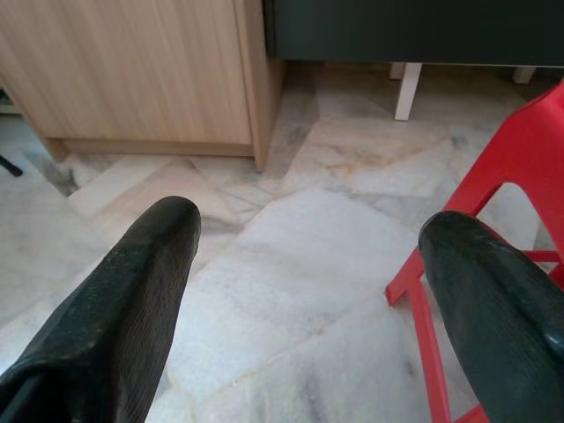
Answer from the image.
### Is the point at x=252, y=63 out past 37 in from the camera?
no

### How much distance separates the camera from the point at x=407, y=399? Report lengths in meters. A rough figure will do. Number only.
0.55

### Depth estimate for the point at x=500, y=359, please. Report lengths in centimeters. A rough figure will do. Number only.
7

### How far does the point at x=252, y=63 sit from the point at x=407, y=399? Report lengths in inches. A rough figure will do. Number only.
26

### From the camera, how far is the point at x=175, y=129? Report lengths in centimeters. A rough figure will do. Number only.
83

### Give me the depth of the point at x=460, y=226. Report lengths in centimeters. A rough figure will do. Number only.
9

